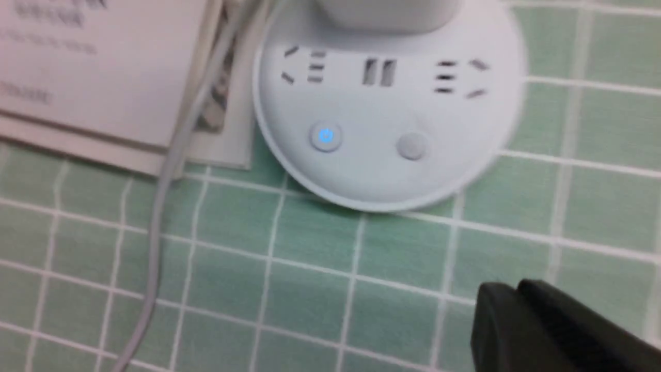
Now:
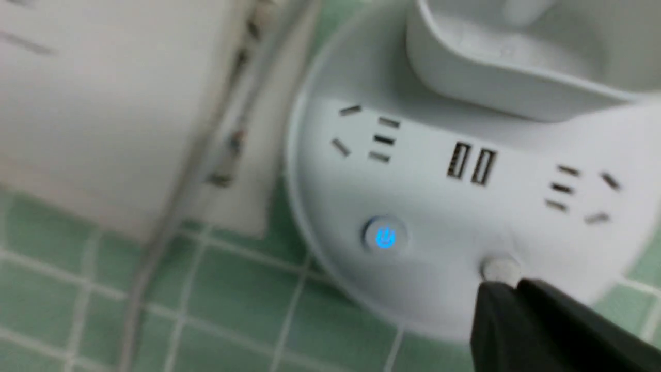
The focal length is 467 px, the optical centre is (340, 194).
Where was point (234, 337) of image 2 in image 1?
[236, 251]
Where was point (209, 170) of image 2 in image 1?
[199, 107]
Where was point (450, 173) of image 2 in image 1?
[365, 82]
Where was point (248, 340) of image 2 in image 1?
[246, 252]
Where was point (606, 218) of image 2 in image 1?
[482, 92]
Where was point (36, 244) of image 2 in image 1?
[85, 202]
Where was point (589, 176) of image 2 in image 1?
[463, 64]
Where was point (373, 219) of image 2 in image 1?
[315, 124]
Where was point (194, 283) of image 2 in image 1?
[202, 214]
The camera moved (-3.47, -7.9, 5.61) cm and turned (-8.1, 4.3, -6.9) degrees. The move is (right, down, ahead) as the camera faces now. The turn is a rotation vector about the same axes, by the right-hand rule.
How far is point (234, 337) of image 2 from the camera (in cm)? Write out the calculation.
Match in image 1: (236, 251)
Lens distortion: small
Without the rotation = (236, 251) rotated by (8.1, -4.3, 6.9) degrees = (197, 170)
Disparity in y = 170 − 337 = -167 px
Pixels from centre = 170 − 194 = -24 px
Depth = (focal length × move down − pixels from centre × move ahead) / disparity = (467 × (-7.9) − (-24) × 5.61) / (-167) = (-3689.3 − (-134.64)) / (-167) = -3554.66 / (-167) = 21.3 cm
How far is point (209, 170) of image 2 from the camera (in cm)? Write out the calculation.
Match in image 1: (199, 107)
Lens distortion: small
Without the rotation = (199, 107) rotated by (8.1, -4.3, 6.9) degrees = (170, 13)
Disparity in y = 13 − 170 = -157 px
Pixels from centre = 13 − 194 = -181 px
Depth = (focal length × move down − pixels from centre × move ahead) / disparity = (467 × (-7.9) − (-181) × 5.61) / (-157) = (-3689.3 − (-1015.41)) / (-157) = -2673.89 / (-157) = 17.0 cm
